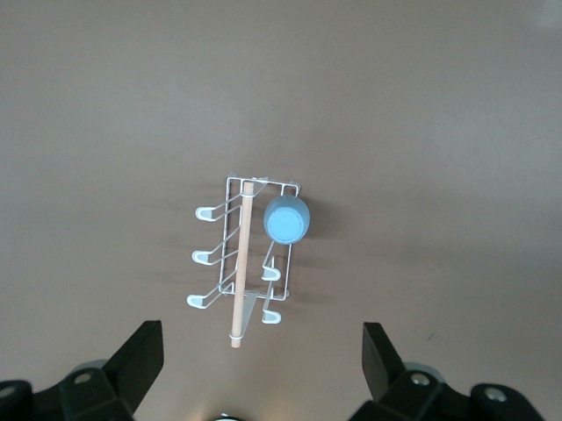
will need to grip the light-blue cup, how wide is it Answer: Approx. 65 mm
